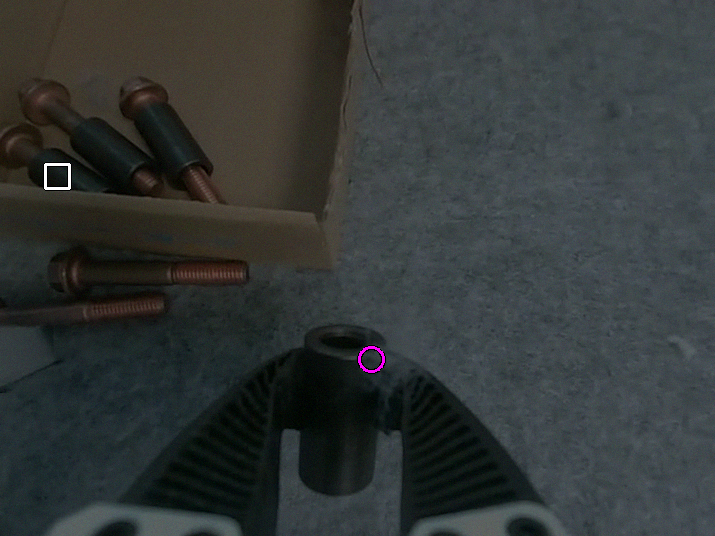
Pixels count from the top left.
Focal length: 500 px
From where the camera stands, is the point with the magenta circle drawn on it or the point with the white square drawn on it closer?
the point with the magenta circle drawn on it
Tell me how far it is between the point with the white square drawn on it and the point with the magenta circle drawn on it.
164 millimetres
